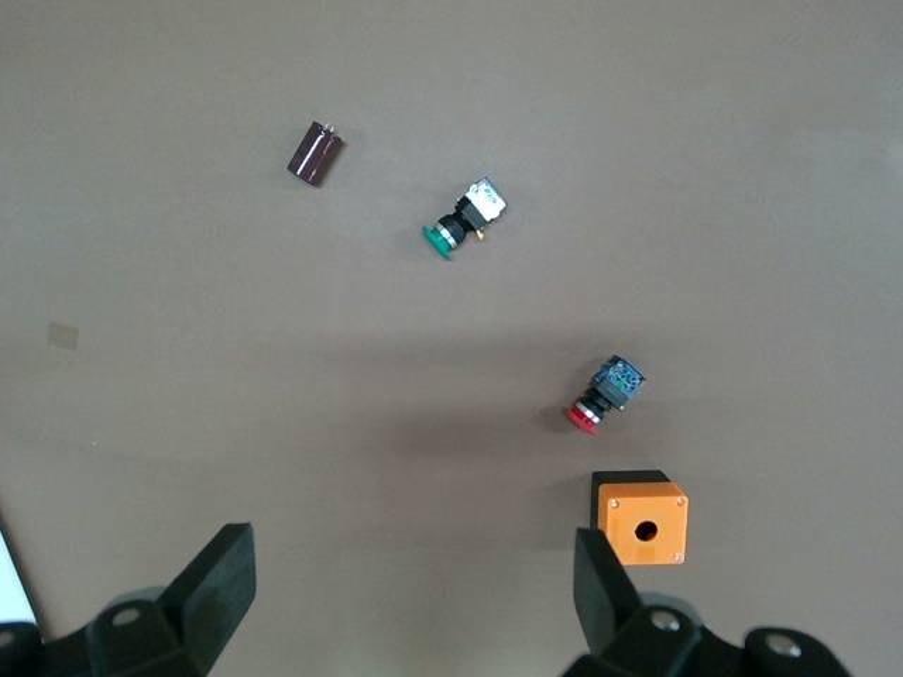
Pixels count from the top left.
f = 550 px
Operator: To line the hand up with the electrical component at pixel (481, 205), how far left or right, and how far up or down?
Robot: 0.039 metres to the right, 0.144 metres up
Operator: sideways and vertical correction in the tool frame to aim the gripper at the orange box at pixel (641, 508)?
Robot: 0.192 metres to the right, 0.141 metres down
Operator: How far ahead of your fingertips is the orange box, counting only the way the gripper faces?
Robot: approx. 0.340 metres
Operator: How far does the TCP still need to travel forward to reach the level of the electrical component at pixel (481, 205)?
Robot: approx. 0.357 metres
